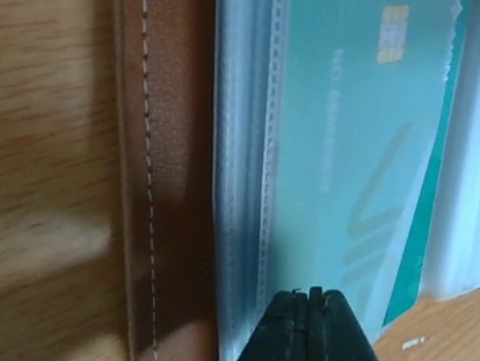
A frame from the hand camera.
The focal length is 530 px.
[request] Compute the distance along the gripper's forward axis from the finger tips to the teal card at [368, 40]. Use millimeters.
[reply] 23 mm
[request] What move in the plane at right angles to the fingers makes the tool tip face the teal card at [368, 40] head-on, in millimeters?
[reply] right by 10 mm / up by 45 mm
